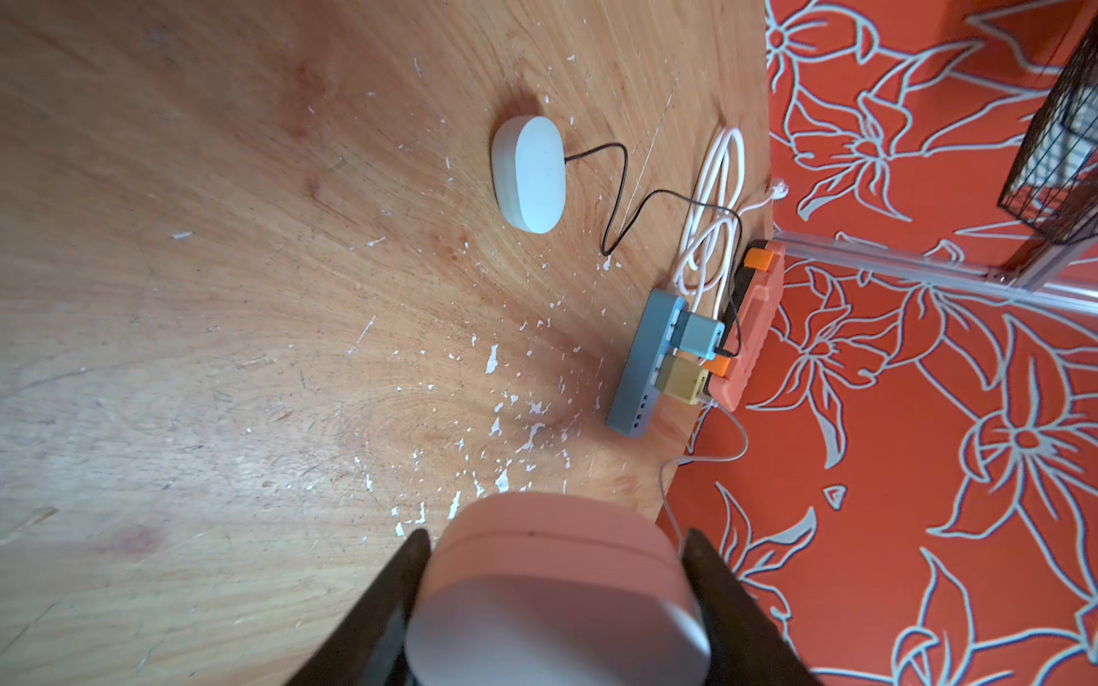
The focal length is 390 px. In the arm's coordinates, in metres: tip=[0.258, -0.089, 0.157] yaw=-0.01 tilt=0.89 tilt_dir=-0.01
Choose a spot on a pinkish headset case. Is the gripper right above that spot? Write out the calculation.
Pinkish headset case: at (553, 594)
Going straight down, the gripper lands at: (313, 358)
Offset right in the image ≈ -0.017 m (measured parallel to the ground, though from here the point appears right of the landing spot)
Offset up in the image ≈ 0.020 m (measured parallel to the ground, though from here the point appears below the landing spot)
Image right, in the arm's axes = (cos(yaw), sin(yaw)) = (cos(-0.01), sin(-0.01)) = (1.000, -0.010)
Image up, in the arm's axes = (-sin(yaw), cos(yaw)) = (0.010, 1.000)
Move = offset right * image right + offset up * image up = -0.017 * (1.000, -0.010) + 0.020 * (0.010, 1.000) = (-0.017, 0.020) m
Goal = tip + move = (0.258, -0.089) + (-0.017, 0.020) = (0.241, -0.069) m
Length of the move = sqrt((-0.017)^2 + 0.020^2) = 0.026 m
Lined up (within 0.02 m)? 0.026 >= 0.02, so no
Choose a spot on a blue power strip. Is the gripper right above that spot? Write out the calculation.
Blue power strip: at (644, 367)
Going straight down, the gripper lands at: (313, 358)
Offset right in the image ≈ 0.292 m
Offset up in the image ≈ -0.137 m
Image right, in the arm's axes = (cos(yaw), sin(yaw)) = (cos(-0.01), sin(-0.01)) = (1.000, -0.010)
Image up, in the arm's axes = (-sin(yaw), cos(yaw)) = (0.010, 1.000)
Move = offset right * image right + offset up * image up = 0.292 * (1.000, -0.010) + (-0.137) * (0.010, 1.000) = (0.291, -0.140) m
Goal = tip + move = (0.258, -0.089) + (0.291, -0.140) = (0.549, -0.229) m
Length of the move = sqrt(0.291^2 + (-0.140)^2) = 0.323 m
Lined up (within 0.02 m)? 0.323 >= 0.02, so no
